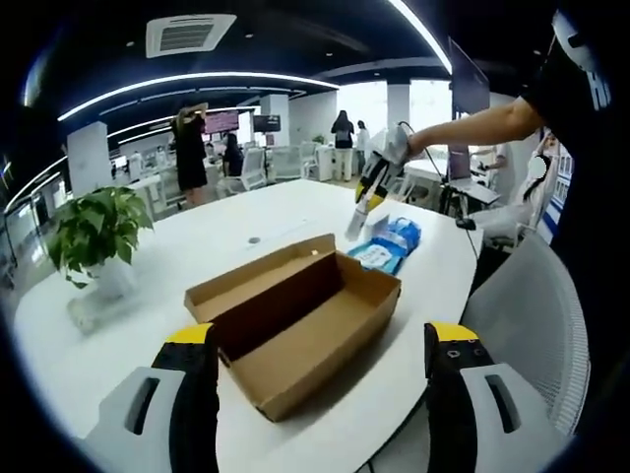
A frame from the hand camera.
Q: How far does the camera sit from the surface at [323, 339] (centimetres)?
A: 32.7
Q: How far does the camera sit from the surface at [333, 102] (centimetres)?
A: 541.0
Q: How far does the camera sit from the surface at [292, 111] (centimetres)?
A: 641.2
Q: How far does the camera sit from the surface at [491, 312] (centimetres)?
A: 26.9
